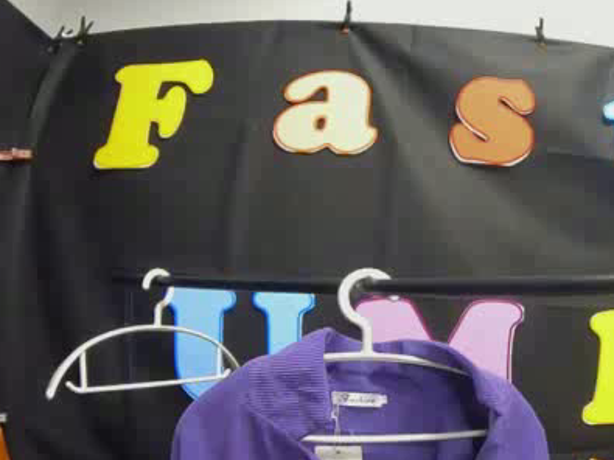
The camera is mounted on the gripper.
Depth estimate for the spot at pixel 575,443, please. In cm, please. 90 cm, roughly.
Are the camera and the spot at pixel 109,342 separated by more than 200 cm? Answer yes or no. No
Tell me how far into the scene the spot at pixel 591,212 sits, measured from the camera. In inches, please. Estimated at 39 in.
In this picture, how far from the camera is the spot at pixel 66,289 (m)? Depth: 1.11 m.
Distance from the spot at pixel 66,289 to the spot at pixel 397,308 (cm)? Best guess: 79 cm.
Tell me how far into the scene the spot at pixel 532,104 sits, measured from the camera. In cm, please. Close to 107 cm.
